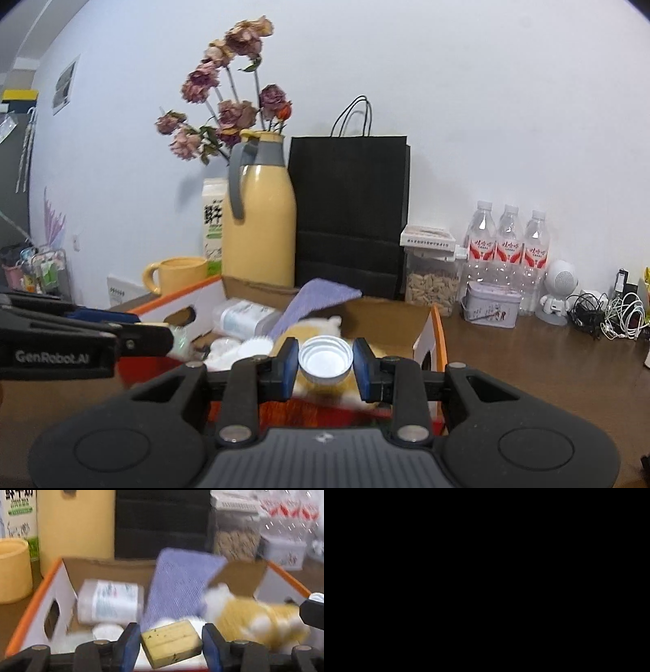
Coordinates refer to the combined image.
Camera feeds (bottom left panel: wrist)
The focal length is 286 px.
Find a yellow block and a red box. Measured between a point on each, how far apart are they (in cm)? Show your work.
Yellow block: pixel (171, 643), depth ≈ 13.6 cm
Red box: pixel (31, 629), depth ≈ 23.6 cm
Difference across the image ≈ 13.2 cm
Depth difference = 23.6 - 13.6 = 10.0 cm
Straight-line distance = √(difference across the image² + depth difference²) = √(13.2² + 10.0²) = 16.6 cm
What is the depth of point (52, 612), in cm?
30.1
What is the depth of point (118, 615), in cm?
34.3
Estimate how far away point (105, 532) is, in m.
0.471
